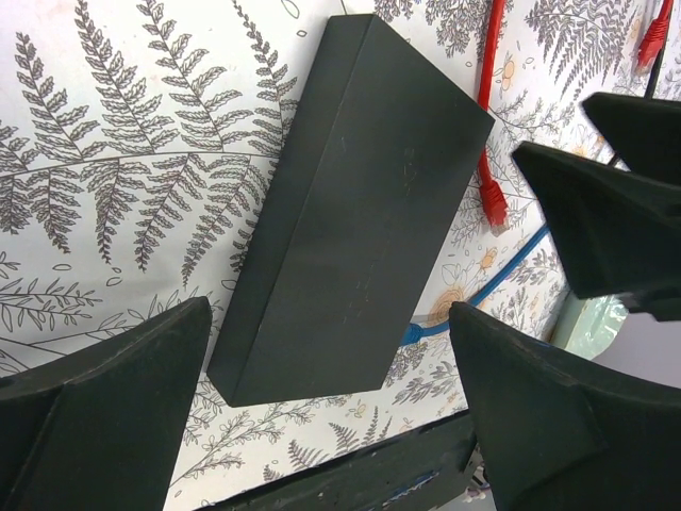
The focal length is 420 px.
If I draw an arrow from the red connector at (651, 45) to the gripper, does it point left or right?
left
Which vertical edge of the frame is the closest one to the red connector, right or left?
right
